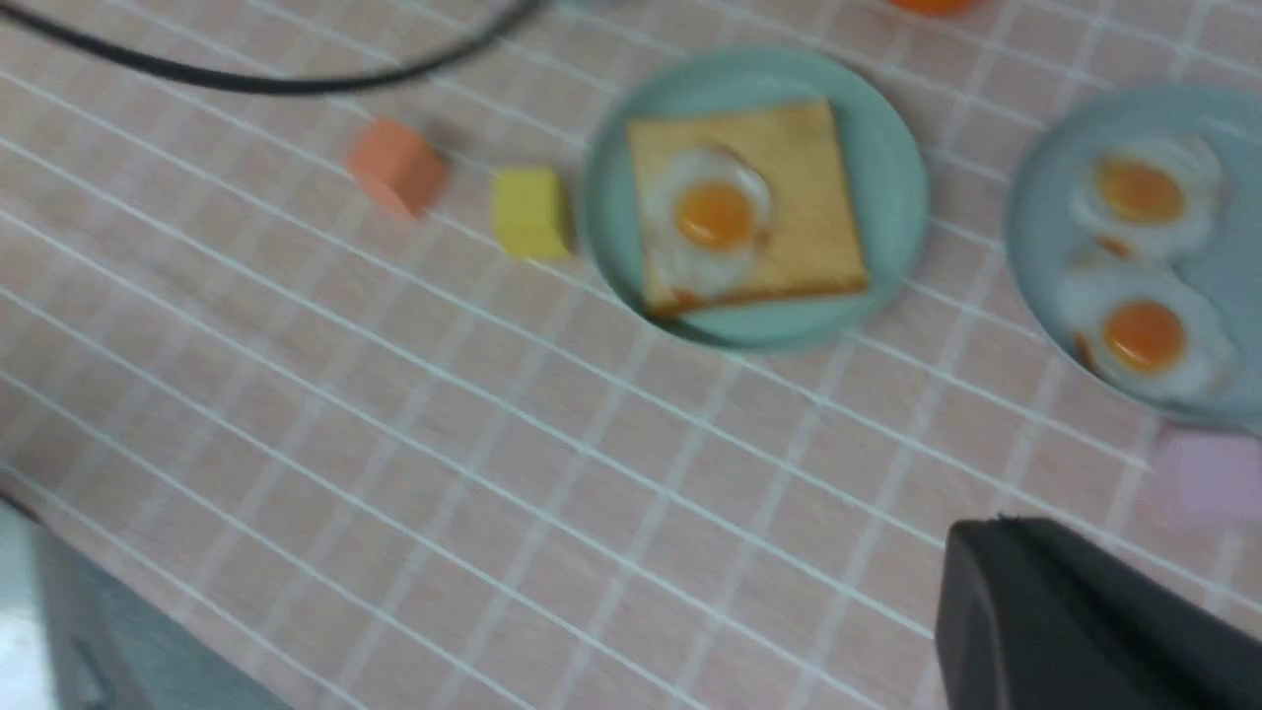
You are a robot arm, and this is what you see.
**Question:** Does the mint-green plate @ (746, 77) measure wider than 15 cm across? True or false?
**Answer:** true

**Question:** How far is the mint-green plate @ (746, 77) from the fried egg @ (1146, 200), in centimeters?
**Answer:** 22.5 cm

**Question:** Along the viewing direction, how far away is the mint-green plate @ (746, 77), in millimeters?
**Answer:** 525 mm

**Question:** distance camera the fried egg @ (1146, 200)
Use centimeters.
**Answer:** 46.3 cm

